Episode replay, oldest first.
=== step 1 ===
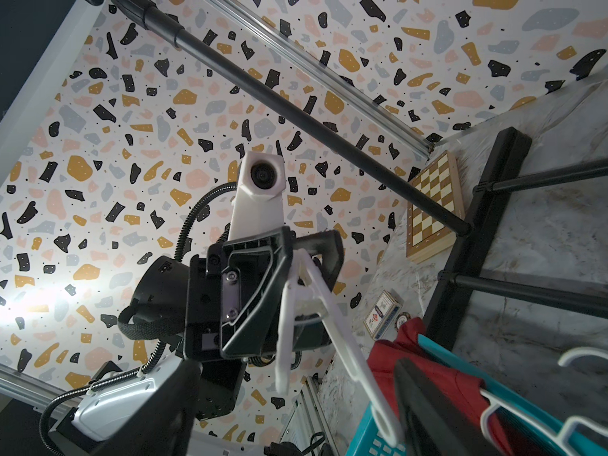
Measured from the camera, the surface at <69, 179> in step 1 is 640 millimeters away.
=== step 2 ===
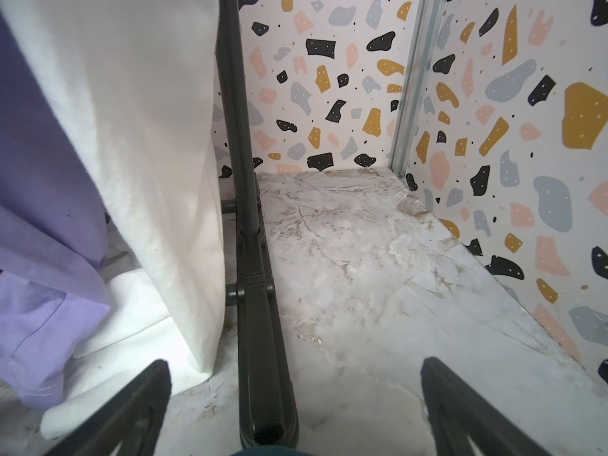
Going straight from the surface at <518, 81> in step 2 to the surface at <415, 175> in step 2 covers 224 millimeters.
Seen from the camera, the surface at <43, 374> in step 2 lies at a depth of 174 millimeters.
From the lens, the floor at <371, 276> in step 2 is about 300 millimeters away.
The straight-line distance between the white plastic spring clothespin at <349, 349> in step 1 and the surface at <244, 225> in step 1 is 121 millimeters.
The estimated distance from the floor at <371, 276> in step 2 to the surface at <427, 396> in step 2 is 209 millimeters.
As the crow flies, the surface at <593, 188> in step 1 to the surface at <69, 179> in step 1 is 1019 millimeters.
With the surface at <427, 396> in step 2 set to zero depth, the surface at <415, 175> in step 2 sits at 434 millimeters.
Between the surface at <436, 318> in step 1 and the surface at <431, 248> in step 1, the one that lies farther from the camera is the surface at <431, 248> in step 1.
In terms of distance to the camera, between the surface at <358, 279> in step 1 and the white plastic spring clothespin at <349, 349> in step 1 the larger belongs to the surface at <358, 279> in step 1.
